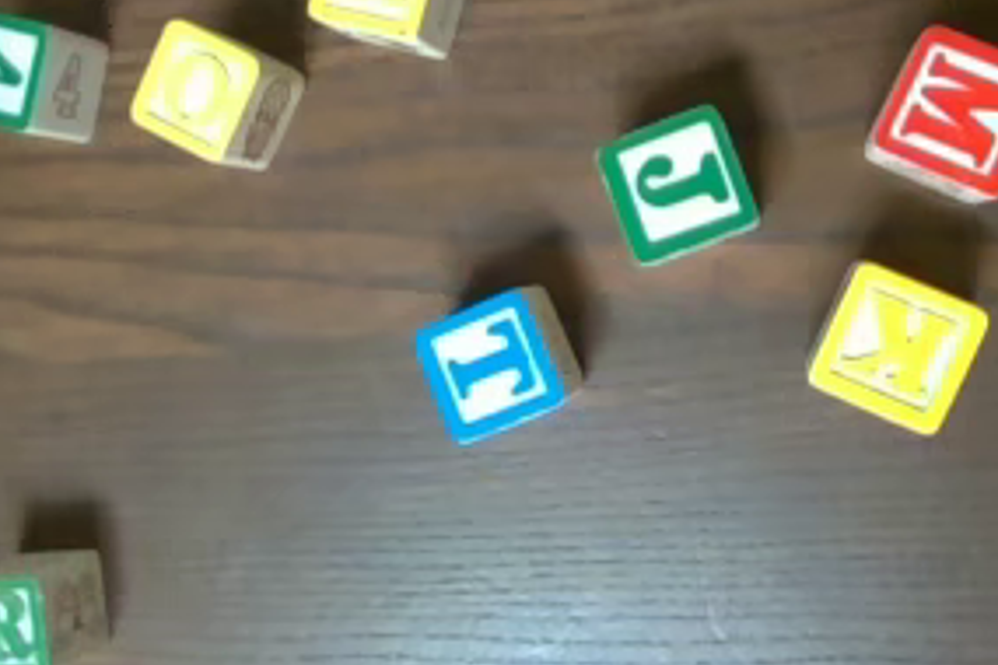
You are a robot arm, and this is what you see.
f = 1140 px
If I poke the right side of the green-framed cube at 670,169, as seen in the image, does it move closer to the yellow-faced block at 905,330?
no
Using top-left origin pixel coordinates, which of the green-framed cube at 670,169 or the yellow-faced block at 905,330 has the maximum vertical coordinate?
the yellow-faced block
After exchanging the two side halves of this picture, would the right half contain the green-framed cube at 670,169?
no
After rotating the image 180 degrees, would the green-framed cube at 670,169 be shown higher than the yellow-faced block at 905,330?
no
